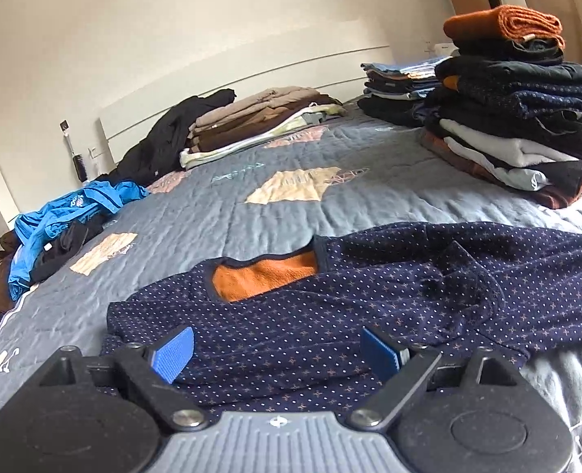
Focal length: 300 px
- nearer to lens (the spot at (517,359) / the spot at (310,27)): spot at (517,359)
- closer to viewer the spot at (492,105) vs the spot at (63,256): spot at (492,105)
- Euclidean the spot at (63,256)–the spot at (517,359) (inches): 40.0
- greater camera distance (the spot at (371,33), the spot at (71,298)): spot at (371,33)
